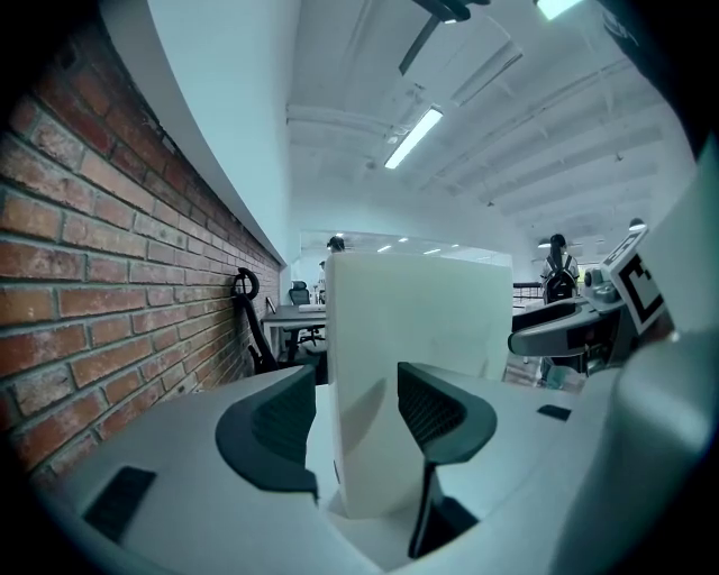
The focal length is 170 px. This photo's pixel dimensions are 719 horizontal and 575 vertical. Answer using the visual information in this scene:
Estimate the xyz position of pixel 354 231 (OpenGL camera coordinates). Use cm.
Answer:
(-7.1, 103.7, -327.0)

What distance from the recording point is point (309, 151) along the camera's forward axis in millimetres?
2141

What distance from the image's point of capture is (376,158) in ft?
7.83

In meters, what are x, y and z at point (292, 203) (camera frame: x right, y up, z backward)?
(-1.217, 1.501, -2.879)

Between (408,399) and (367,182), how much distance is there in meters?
3.76

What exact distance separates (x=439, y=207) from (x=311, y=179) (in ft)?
9.60

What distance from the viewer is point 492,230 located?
13.086ft

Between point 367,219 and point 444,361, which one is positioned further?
point 367,219

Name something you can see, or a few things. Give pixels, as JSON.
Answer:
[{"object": "brick wall", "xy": [101, 282]}]

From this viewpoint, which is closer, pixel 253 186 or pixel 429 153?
pixel 253 186

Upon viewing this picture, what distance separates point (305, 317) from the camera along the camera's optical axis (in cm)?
158.6

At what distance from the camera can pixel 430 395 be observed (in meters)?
0.06

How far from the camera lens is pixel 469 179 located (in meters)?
3.07

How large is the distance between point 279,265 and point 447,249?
13.959 feet

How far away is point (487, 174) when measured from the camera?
280.2 cm

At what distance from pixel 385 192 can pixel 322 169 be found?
4.479ft

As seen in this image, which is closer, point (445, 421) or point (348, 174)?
point (445, 421)

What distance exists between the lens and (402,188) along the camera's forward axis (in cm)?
335.1
